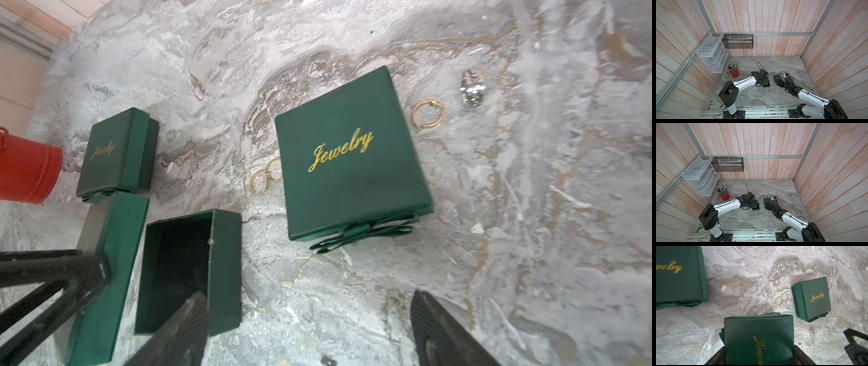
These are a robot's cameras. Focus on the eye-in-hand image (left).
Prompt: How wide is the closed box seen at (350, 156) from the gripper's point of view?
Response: 8.5 cm.

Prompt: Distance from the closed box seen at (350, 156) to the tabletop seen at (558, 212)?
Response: 11.3 cm.

